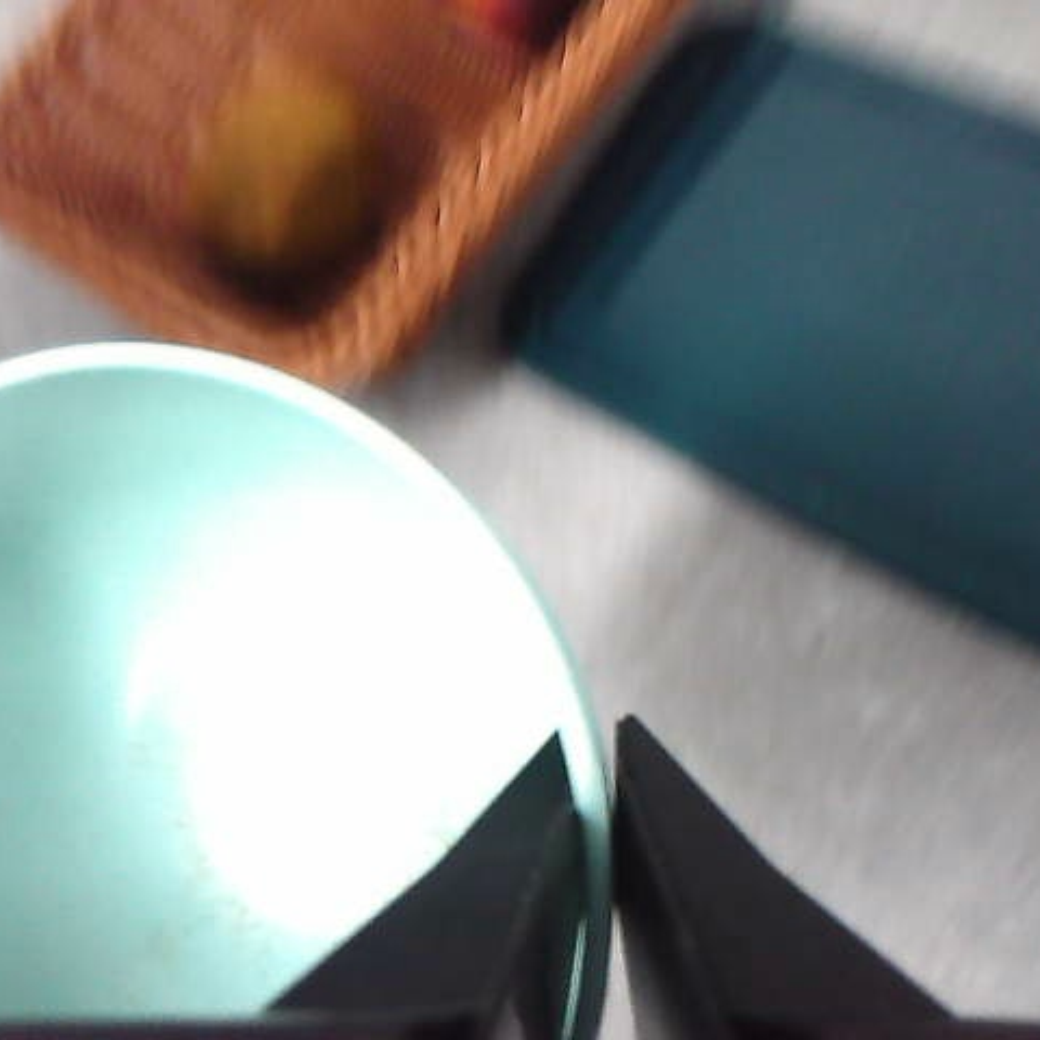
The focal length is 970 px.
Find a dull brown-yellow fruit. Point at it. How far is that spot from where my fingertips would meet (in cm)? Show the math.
Where the fingertips would meet: at (603, 751), depth ≈ 12.3 cm
Dull brown-yellow fruit: at (282, 178), depth ≈ 32.5 cm
Ahead = object depth − fingertip depth = 32.5 − 12.3 = 20.2 cm
Right of the fingertips ≈ -10.5 cm
Down from the fingertips ≈ -14.2 cm
Total distance = √(ahead² + right² + down²) = √(20.2² + (-10.5)² + (-14.2)²) = 26.8 cm
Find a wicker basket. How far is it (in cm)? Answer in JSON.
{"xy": [74, 152], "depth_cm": 36.6}
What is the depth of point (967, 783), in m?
0.272
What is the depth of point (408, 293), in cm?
29.0
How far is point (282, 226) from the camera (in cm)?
33.1
